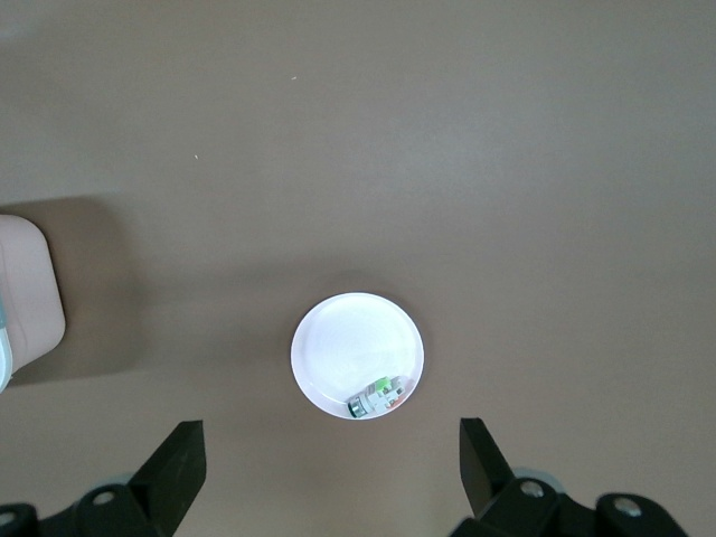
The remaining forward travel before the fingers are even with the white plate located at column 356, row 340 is forty-four centimetres.
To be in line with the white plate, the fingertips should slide one centimetre to the right.
